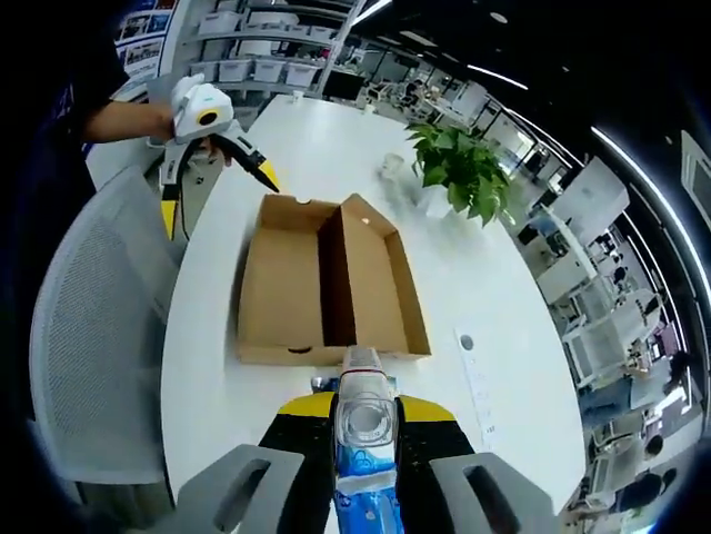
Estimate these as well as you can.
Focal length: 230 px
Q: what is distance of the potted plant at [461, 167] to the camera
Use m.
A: approx. 0.544 m
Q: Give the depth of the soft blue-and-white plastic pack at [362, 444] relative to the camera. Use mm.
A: approx. 91 mm
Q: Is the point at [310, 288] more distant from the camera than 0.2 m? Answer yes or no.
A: yes
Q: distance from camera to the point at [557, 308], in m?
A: approx. 2.393 m
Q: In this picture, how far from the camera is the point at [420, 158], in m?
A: approx. 0.701 m
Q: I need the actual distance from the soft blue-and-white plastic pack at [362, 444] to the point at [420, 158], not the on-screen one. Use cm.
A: approx. 81.4 cm
